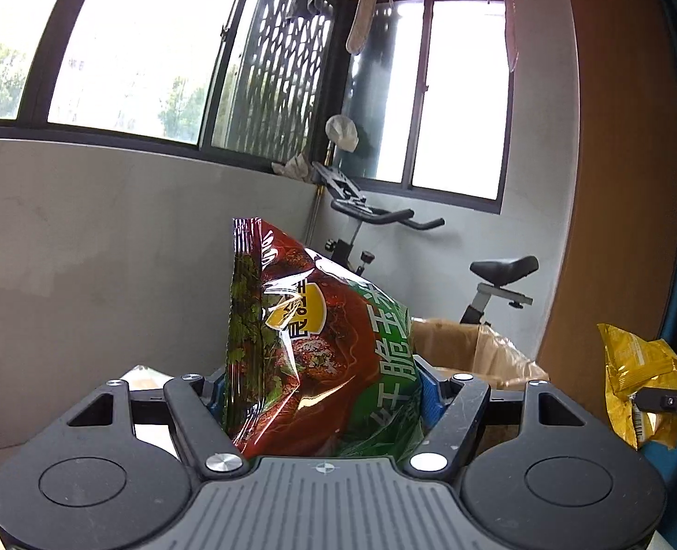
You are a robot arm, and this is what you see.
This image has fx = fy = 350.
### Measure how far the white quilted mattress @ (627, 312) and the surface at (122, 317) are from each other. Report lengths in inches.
No white quilted mattress in view.

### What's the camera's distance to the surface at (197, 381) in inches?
3.9

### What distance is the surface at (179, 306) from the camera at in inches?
48.5

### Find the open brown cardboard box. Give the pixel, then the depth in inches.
(477, 355), 19.9 inches

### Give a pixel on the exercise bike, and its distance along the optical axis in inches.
(486, 285), 41.6 inches

